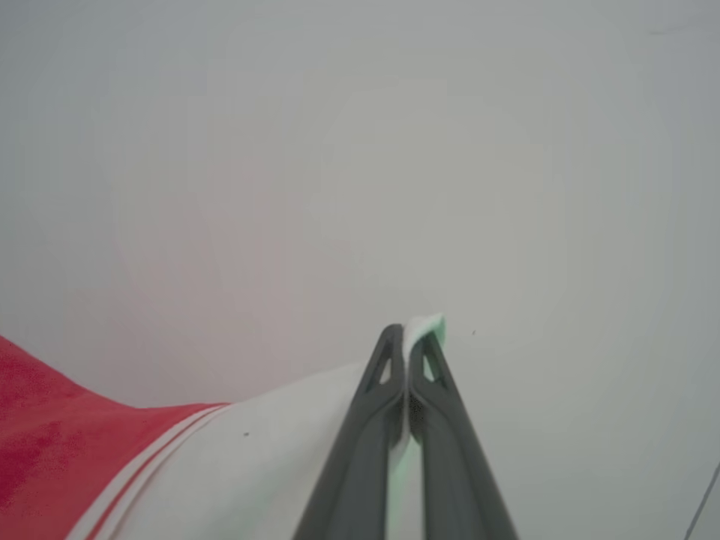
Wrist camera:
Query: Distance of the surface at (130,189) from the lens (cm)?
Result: 33 cm
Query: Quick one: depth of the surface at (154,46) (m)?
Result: 0.34 m
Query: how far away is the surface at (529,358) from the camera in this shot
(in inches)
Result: 12 in
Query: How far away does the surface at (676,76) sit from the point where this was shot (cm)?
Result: 28 cm
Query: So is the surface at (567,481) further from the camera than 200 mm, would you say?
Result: yes
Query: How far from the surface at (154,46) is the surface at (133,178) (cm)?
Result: 12 cm
